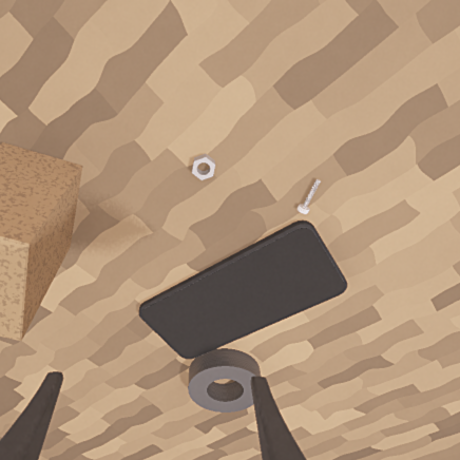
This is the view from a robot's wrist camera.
Question: Is the phone at (x=246, y=291) to your left, gripper-wise? Return a boolean.
Answer: false

Question: sideways and vertical correction to aim the gripper at the bolt at (x=304, y=206)?
Answer: right: 9 centimeters and up: 3 centimeters

Question: Measure the gap from the fingertips to the nut at (x=204, y=173).
Answer: 13 centimeters

